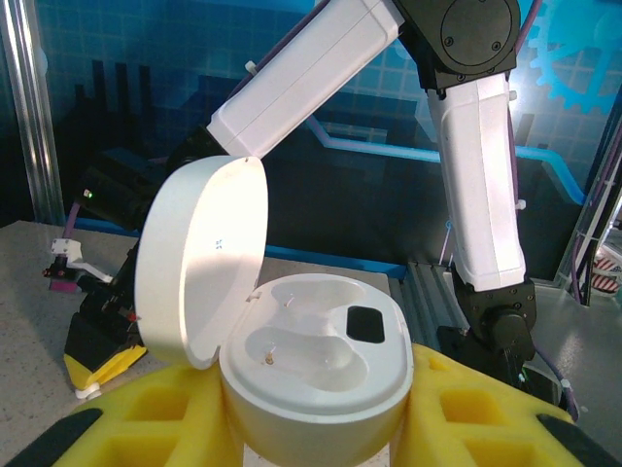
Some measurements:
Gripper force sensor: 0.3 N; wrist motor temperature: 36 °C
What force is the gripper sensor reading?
The gripper force sensor reads 0.3 N.
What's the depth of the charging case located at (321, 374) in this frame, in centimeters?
7.0 centimeters
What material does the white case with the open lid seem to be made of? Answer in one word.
Plastic
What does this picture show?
A gripper with yellow fingers holds an open, empty white earbud case in front of a white and black robot arm.
